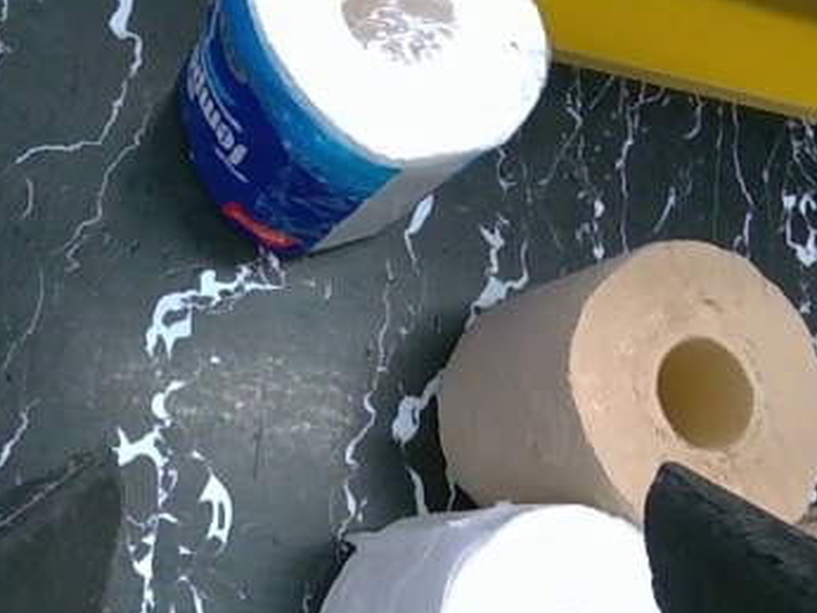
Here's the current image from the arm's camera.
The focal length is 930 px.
To keep a napkin apart from the tan roll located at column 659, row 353, which side of the photo, right or left, should it be placed on?
Left
Splitting the photo into two halves along a vertical line through the gripper, is the tan roll missing from the right or left part?
Left
